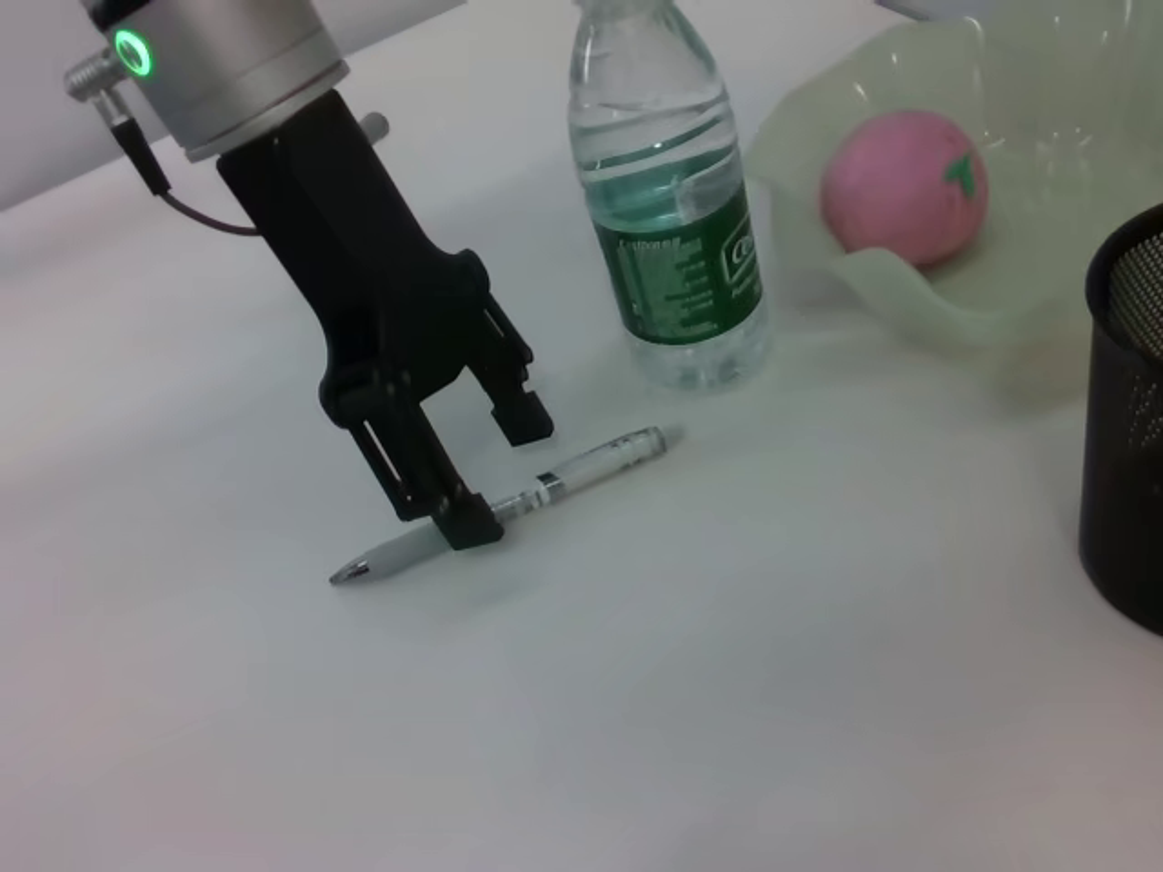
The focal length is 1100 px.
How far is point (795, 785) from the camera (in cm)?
32.2
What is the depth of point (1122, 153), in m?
0.486
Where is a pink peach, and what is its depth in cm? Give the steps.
Position in the image: (902, 177)
Edges: (826, 169), (988, 202)
Size in pixels = √((988 − 826)² + (202 − 169)²) = 165 px
Real size ≈ 6.7 cm
Distance from the camera = focal length × real size / size in pixels = 1100 × 6.7 / 165 = 44.7 cm
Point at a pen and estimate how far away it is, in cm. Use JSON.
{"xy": [582, 465], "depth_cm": 42.9}
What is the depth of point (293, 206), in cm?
34.6
